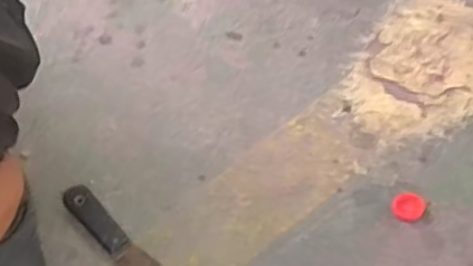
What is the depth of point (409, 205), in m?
0.778
